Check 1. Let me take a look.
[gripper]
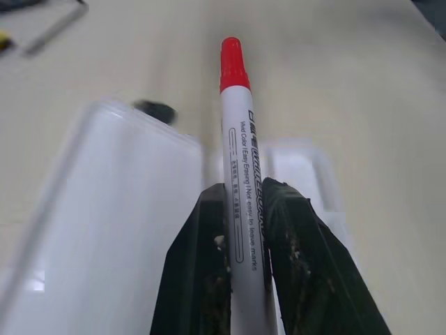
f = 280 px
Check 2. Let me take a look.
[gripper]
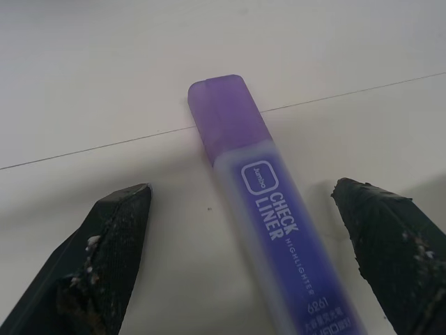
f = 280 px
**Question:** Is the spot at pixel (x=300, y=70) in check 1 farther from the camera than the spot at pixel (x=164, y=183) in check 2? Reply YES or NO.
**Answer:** YES

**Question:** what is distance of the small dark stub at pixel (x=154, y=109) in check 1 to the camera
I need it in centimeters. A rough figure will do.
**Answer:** 25 centimeters

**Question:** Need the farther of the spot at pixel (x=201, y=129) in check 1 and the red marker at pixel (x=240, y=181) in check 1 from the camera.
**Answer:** The spot at pixel (x=201, y=129) in check 1

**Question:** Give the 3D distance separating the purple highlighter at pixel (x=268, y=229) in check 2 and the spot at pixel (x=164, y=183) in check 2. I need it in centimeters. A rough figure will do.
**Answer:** 5 centimeters

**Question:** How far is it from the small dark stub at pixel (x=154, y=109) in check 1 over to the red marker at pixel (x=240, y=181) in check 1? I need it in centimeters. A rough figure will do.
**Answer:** 19 centimeters

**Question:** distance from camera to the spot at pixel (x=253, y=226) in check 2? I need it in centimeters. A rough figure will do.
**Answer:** 9 centimeters

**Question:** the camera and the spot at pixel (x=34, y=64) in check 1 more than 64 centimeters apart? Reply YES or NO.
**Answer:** NO

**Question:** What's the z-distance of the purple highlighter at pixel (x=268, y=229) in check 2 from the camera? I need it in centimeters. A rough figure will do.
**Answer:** 9 centimeters

